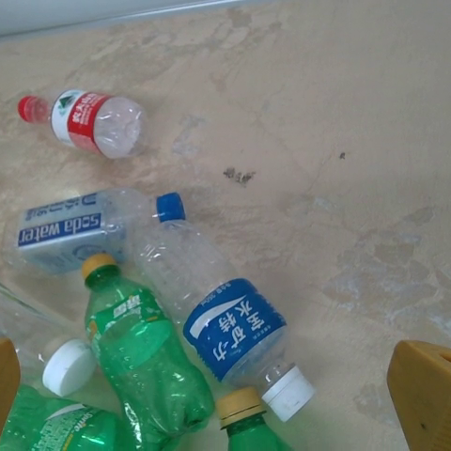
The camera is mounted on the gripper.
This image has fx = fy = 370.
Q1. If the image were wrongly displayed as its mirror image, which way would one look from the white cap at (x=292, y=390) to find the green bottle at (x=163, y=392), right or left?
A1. Right.

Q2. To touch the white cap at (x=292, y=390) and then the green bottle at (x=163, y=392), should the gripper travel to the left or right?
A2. Left.

